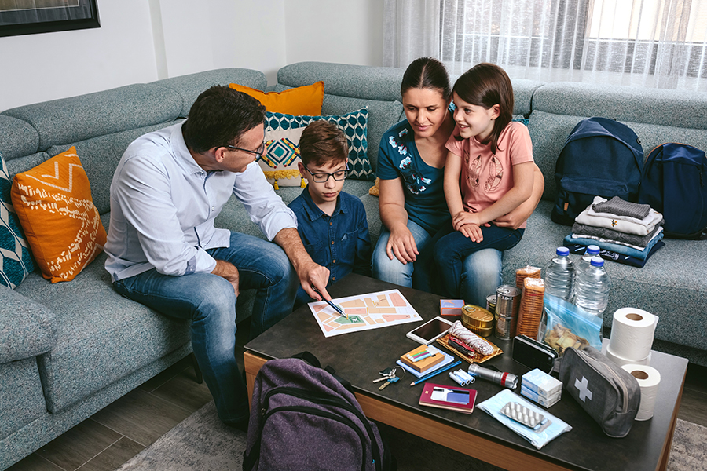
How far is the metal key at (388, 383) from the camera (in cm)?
130.8
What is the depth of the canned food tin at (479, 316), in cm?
148.4
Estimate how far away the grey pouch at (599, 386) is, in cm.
113.0
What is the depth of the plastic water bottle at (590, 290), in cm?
146.5
